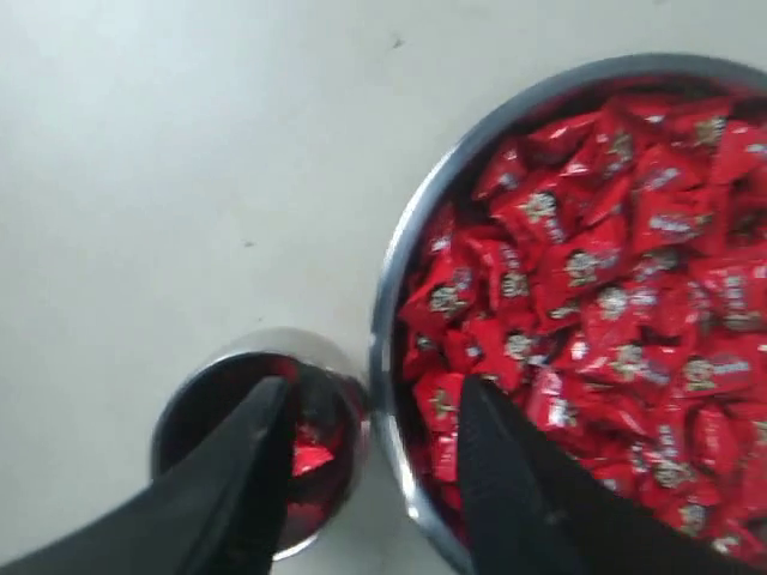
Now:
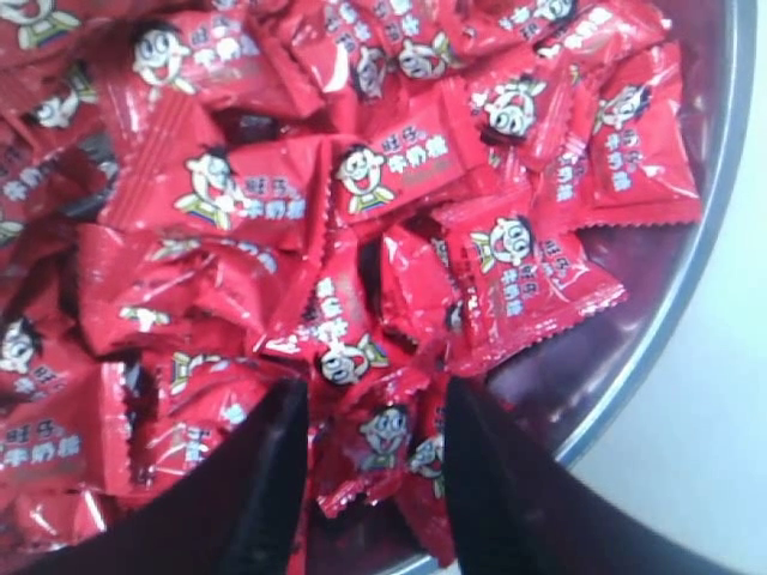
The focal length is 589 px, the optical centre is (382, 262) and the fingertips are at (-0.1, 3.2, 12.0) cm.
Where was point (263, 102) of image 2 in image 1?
[656, 326]
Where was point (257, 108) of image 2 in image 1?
[654, 328]
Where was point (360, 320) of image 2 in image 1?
[683, 451]
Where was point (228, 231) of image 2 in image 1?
[631, 382]
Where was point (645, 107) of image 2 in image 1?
out of view
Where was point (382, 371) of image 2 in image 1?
[692, 484]
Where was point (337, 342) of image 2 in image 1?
[667, 459]
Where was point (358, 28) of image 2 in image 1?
[705, 301]
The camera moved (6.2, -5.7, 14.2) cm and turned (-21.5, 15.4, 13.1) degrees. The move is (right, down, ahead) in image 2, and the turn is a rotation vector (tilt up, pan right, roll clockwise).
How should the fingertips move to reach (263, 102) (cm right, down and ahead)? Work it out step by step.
Same point in image 1: (656, 326)
Lens distortion: small
Without the rotation = (656, 326) rotated by (21.5, -15.4, -13.1) degrees = (471, 61)
Disparity in x = 471 − 263 = 208 px
Pixels from centre = 471 − 382 = 89 px
Depth = (focal length × move right − pixels from centre × move ahead) / disparity = (589 × 6.2 − 89 × 14.2) / 208 = (3651.8 − 1263.8) / 208 = 2388 / 208 = 11.5 cm
Right of the camera = (x − centre x) × depth / focal length = (263 − 382) × 11.5 / 589 = -2.3 cm
Down from the camera = (y − centre y) × depth / focal length = (102 − 262) × 11.5 / 589 = -3.1 cm
Offset = (right, down, depth) − fingertips = (-2.3, -3.1, 11.5) − (-0.1, 3.2, 12.0) = (-2.2, -6.3, -0.5) cm
Would the fingertips close on that exact spot? no
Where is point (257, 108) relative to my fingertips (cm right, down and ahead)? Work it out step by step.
Same point in image 1: (654, 328)
Lens distortion: small
Without the rotation = (654, 328) rotated by (21.5, -15.4, -13.1) degrees = (469, 63)
Disparity in x = 469 − 257 = 212 px
Pixels from centre = 469 − 382 = 87 px
Depth = (focal length × move right − pixels from centre × move ahead) / disparity = (589 × 6.2 − 87 × 14.2) / 212 = (3651.8 − 1235.4) / 212 = 2416.4 / 212 = 11.4 cm
Right of the camera = (x − centre x) × depth / focal length = (257 − 382) × 11.4 / 589 = -2.4 cm
Down from the camera = (y − centre y) × depth / focal length = (108 − 262) × 11.4 / 589 = -3.0 cm
Offset = (right, down, depth) − fingertips = (-2.4, -3.0, 11.4) − (-0.1, 3.2, 12.0) = (-2.3, -6.2, -0.6) cm
Would the fingertips close on that exact spot? no
